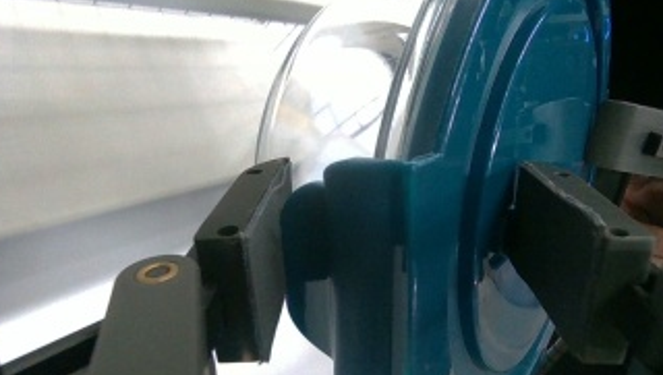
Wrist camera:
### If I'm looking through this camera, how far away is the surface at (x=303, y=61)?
16.4cm.

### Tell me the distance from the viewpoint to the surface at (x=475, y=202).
Maybe 9.8cm.

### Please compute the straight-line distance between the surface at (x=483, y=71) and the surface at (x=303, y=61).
~8.4cm

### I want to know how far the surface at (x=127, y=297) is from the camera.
7.0cm.

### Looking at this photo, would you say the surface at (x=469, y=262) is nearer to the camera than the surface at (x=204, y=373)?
nope

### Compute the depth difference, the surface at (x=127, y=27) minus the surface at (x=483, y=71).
Looks like 27.1cm.

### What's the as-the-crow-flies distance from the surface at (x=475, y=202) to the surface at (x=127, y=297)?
Around 7.0cm, point to point.

